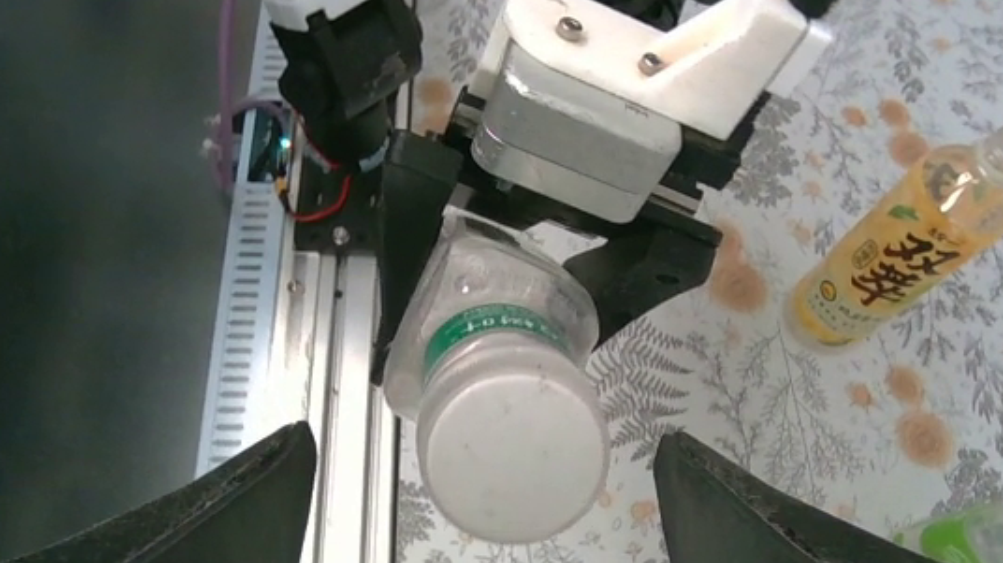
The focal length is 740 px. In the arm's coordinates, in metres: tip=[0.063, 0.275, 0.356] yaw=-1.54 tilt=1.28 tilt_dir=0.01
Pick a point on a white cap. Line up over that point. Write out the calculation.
White cap: at (511, 427)
Where the gripper would land: (483, 445)
Error right in the image ~ 0.005 m
Error up in the image ~ 0.003 m
Image right, in the arm's axes = (cos(yaw), sin(yaw)) = (cos(-1.54), sin(-1.54)) = (0.031, -1.000)
Image up, in the arm's axes = (-sin(yaw), cos(yaw)) = (1.000, 0.031)
Move = error right * image right + error up * image up = 0.005 * (0.031, -1.000) + 0.003 * (1.000, 0.031) = (0.003, -0.005) m
Target = tip + move = (0.063, 0.275) + (0.003, -0.005) = (0.066, 0.270) m
Distance to move = sqrt(0.003**2 + (-0.005)**2) = 0.006 m
Lined up before the move (within 0.02 m)? 0.006 < 0.02, so yes
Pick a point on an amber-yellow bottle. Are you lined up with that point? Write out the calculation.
Amber-yellow bottle: at (960, 199)
Where the gripper would land: (483, 445)
Error right in the image ~ 0.267 m
Error up in the image ~ 0.192 m
Image right, in the arm's axes = (cos(yaw), sin(yaw)) = (cos(-1.54), sin(-1.54)) = (0.031, -1.000)
Image up, in the arm's axes = (-sin(yaw), cos(yaw)) = (1.000, 0.031)
Move = error right * image right + error up * image up = 0.267 * (0.031, -1.000) + 0.192 * (1.000, 0.031) = (0.200, -0.261) m
Target = tip + move = (0.063, 0.275) + (0.200, -0.261) = (0.263, 0.014) m
Distance to move = sqrt(0.200**2 + (-0.261)**2) = 0.329 m
Lined up (within 0.02 m)? 0.329 >= 0.02, so no
